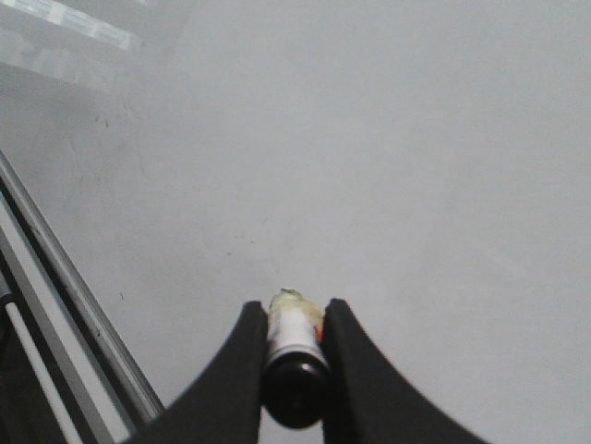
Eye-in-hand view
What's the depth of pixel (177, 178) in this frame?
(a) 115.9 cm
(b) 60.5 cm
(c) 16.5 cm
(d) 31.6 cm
(d)
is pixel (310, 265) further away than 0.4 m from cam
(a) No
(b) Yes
(a)
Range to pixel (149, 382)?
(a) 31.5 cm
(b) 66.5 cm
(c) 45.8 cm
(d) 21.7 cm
(a)
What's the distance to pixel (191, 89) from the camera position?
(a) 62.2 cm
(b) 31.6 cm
(b)
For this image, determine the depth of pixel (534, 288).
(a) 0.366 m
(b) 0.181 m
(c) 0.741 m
(b)
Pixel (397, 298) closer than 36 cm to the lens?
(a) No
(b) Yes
(b)
